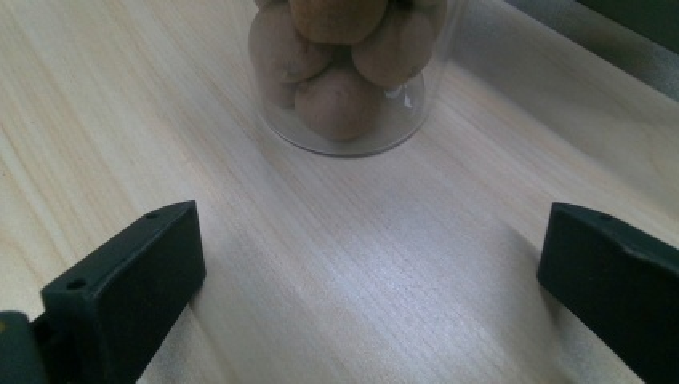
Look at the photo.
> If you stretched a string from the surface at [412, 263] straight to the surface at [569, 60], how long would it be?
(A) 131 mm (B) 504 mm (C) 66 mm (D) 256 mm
(A) 131 mm
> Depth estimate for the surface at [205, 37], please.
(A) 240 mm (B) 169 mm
(B) 169 mm
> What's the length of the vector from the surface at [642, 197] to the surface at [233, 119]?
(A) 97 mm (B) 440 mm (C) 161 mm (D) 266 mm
(C) 161 mm
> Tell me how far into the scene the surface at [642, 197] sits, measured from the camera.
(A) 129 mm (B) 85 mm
(A) 129 mm
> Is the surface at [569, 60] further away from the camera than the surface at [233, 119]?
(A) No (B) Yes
(B) Yes
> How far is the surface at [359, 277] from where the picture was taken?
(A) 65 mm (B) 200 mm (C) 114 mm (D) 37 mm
(C) 114 mm
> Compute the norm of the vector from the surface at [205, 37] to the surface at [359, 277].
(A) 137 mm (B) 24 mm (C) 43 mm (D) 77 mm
(A) 137 mm
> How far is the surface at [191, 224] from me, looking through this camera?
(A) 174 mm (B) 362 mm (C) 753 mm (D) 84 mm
(D) 84 mm
